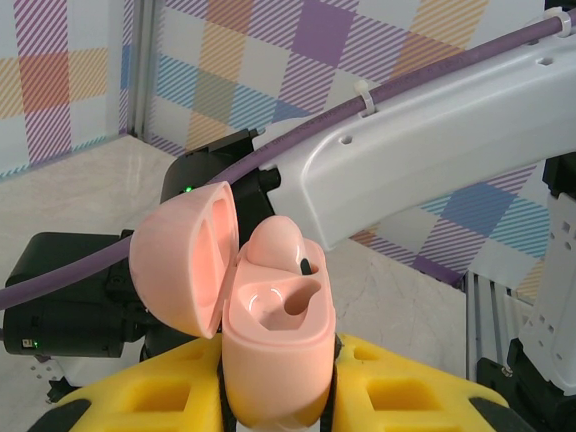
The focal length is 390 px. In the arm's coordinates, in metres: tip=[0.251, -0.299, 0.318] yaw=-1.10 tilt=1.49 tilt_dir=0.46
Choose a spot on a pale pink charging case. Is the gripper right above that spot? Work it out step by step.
Pale pink charging case: pixel (276, 367)
Spot straight below the gripper: (278, 357)
Error right in the picture ≈ -0.006 m
Error up in the picture ≈ -0.020 m
Picture right, in the arm's axes = (cos(yaw), sin(yaw)) = (cos(-1.10), sin(-1.10)) = (0.454, -0.891)
Picture up, in the arm's axes = (-sin(yaw), cos(yaw)) = (0.891, 0.454)
Move = error right × picture right + error up × picture up = -0.006 × (0.454, -0.891) + (-0.020) × (0.891, 0.454) = (-0.021, -0.004) m
New position = tip + move = (0.251, -0.299) + (-0.021, -0.004) = (0.230, -0.303) m
Distance to move = √((-0.021)² + (-0.004)²) = 0.021 m
Lined up (within 0.02 m)? 0.021 ≥ 0.02, so no
